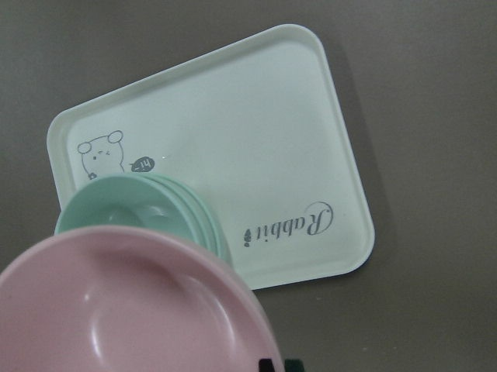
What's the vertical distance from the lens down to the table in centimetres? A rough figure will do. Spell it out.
Thirty-two centimetres
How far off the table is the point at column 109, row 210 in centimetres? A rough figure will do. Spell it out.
Four centimetres
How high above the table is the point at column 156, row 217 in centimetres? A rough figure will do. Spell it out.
Two centimetres
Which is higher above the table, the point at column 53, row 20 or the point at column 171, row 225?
The point at column 171, row 225
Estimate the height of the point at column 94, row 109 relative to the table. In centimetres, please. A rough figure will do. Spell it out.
Zero centimetres
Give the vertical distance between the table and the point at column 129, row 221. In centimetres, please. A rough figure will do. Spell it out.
Three centimetres
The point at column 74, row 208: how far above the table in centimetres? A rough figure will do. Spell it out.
Seven centimetres
